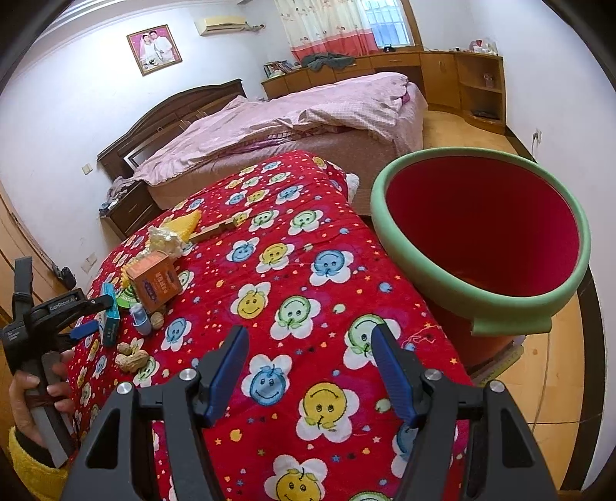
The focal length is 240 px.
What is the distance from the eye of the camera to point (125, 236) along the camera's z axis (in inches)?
57.84

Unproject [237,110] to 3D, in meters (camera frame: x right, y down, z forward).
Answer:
(-0.777, -1.707, 2.065)

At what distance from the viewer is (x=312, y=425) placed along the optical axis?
115mm

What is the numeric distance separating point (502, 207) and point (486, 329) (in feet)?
0.747

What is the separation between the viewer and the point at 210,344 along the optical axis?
6.96 inches

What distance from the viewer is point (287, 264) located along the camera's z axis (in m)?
0.212

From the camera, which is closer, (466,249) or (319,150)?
(466,249)

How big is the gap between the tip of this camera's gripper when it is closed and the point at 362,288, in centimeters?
5.9

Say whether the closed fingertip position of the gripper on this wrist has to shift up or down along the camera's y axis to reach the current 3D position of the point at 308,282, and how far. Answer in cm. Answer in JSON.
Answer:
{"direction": "up", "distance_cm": 2.5}

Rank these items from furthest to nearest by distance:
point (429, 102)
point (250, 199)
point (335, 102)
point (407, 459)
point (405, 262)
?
point (429, 102) > point (335, 102) > point (250, 199) > point (405, 262) > point (407, 459)

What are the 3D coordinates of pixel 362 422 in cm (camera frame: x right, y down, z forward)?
(2.9, 8.5, 10.8)

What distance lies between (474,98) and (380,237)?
2.719 m

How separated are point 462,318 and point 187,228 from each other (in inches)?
13.82

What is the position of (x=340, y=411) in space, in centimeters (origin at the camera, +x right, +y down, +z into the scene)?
(1.8, 8.2, 11.6)

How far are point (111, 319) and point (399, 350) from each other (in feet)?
0.996

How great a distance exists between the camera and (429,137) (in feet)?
5.189

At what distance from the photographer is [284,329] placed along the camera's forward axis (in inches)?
6.53

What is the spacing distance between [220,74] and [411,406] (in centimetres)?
348.1

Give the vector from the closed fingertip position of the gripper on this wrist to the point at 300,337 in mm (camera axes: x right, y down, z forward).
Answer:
(-7, 11, 29)

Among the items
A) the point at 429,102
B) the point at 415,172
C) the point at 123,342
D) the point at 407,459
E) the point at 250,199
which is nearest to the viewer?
the point at 407,459

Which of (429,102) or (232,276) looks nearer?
(232,276)

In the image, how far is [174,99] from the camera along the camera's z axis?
1.735m

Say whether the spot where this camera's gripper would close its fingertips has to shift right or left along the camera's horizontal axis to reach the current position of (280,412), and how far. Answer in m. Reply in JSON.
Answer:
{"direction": "left", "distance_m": 0.018}

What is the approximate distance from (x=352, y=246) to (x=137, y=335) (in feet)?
0.838

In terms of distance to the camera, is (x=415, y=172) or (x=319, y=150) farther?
(x=319, y=150)

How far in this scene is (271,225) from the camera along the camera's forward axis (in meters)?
0.262

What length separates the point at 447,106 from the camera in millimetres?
1910
